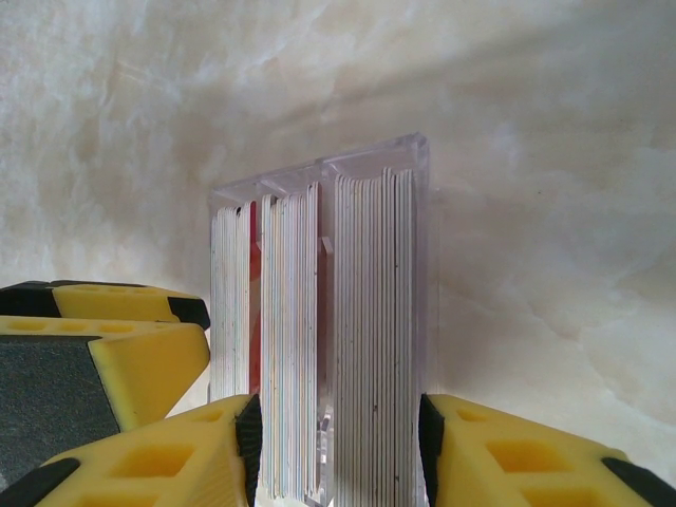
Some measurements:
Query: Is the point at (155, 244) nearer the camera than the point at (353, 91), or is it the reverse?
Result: The point at (353, 91)
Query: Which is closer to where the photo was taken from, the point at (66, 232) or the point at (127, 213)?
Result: The point at (127, 213)
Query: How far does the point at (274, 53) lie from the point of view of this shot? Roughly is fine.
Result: Around 21cm
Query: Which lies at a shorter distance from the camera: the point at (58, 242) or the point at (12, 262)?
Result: The point at (58, 242)
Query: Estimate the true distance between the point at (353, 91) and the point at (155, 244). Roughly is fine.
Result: Around 16cm
